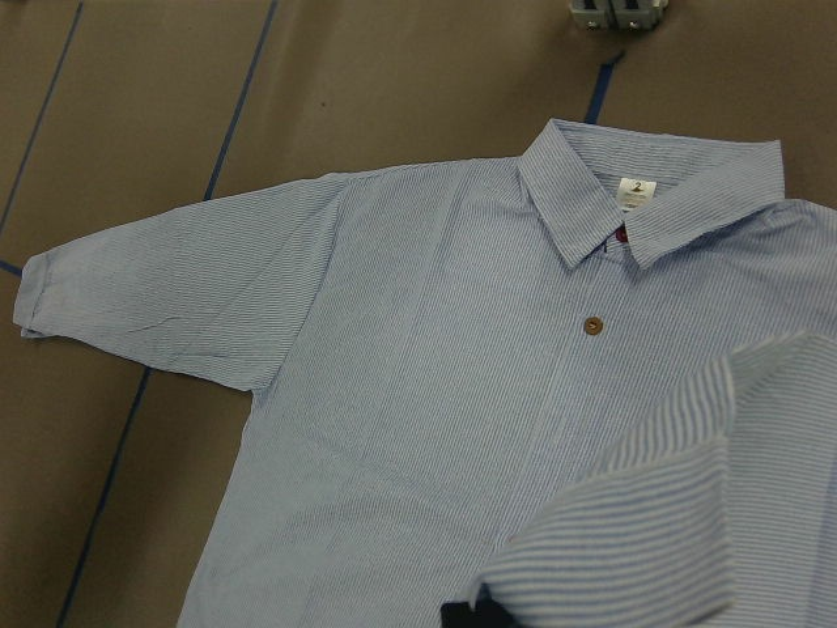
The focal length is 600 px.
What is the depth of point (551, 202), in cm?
47.1
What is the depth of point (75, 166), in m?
0.806
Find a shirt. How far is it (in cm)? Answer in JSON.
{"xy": [446, 332], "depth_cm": 49.9}
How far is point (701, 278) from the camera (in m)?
0.417
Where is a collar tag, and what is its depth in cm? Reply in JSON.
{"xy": [634, 192], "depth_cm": 45.0}
